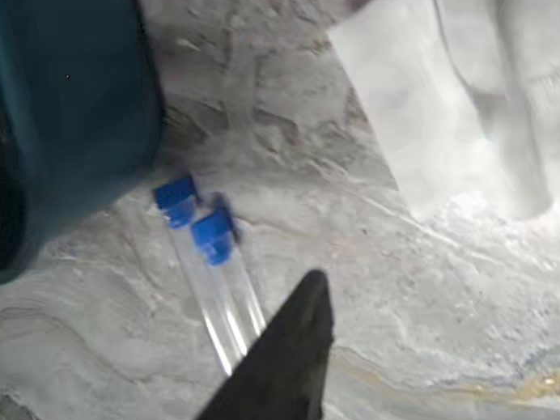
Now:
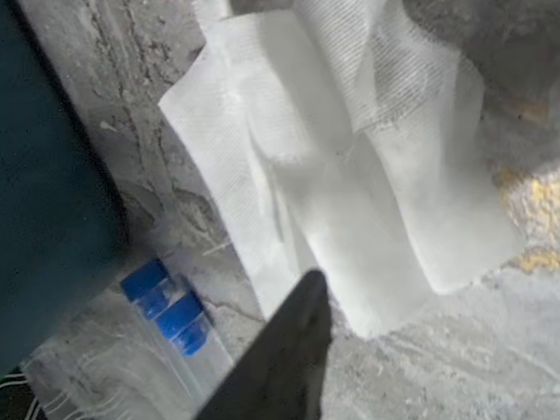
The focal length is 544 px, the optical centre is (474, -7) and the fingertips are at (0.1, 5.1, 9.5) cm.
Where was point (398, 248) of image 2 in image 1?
[537, 167]
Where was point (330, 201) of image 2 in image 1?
[506, 123]
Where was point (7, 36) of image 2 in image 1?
out of view
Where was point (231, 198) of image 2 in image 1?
[388, 115]
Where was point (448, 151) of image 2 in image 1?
out of view
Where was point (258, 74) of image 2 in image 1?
[476, 25]
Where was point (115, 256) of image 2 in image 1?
[141, 169]
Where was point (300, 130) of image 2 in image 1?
[498, 70]
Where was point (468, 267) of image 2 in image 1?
out of view
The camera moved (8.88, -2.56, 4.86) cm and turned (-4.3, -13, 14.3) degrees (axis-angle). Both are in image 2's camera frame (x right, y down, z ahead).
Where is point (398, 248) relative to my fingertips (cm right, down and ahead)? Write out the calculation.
Match in image 1: (537, 167)
Lens distortion: small
Without the rotation = (537, 167) rotated by (4.3, 13, -14.3) degrees = (703, 95)
Disparity in x = 703 - 398 = 305 px
Pixels from centre = 703 - 474 = 229 px
Depth = (focal length * move right - pixels from centre * move ahead) / disparity = (544 * 8.88 - 229 * 4.86) / 305 = (4830.72 - 1112.94) / 305 = 3717.78 / 305 = 12.2 cm
Right of the camera ≈ -1.7 cm
Down from the camera ≈ 5.3 cm
From the fingertips = (right, down, depth) - fingertips = (-1.7, 5.3, 12.2) - (0.1, 5.1, 9.5) = (-1.8, 0.2, 2.7) cm
If I closed now, would that point be between the fingertips? no
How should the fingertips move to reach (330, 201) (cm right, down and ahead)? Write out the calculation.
Match in image 1: (506, 123)
Lens distortion: small
Without the rotation = (506, 123) rotated by (4.3, 13, -14.3) degrees = (659, 58)
Disparity in x = 659 - 330 = 329 px
Pixels from centre = 659 - 474 = 185 px
Depth = (focal length * move right - pixels from centre * move ahead) / disparity = (544 * 8.88 - 185 * 4.86) / 329 = (4830.72 - 899.1) / 329 = 3931.62 / 329 = 12.0 cm
Right of the camera ≈ -3.2 cm
Down from the camera ≈ 4.2 cm
From the fingertips = (right, down, depth) - fingertips = (-3.2, 4.2, 12.0) - (0.1, 5.1, 9.5) = (-3.3, -0.9, 2.5) cm
If I closed now, would that point be between the fingertips? no
